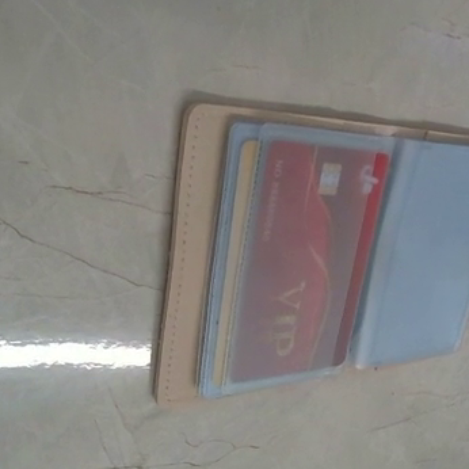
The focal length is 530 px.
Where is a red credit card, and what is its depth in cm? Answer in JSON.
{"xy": [319, 193], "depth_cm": 18.4}
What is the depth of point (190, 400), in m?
0.195
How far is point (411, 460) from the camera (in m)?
0.284
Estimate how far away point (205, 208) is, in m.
0.168
